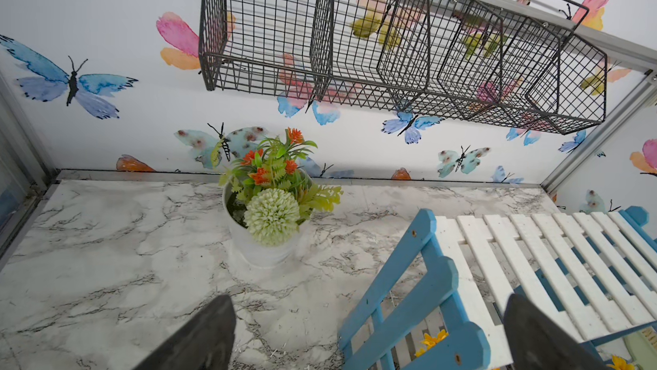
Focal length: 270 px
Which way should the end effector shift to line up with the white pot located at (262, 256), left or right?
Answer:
Left.
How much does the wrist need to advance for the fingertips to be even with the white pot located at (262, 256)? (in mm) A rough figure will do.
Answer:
Roughly 229 millimeters.
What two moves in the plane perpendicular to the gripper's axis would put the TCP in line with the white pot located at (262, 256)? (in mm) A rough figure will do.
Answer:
150 millimeters to the left, 222 millimeters down.
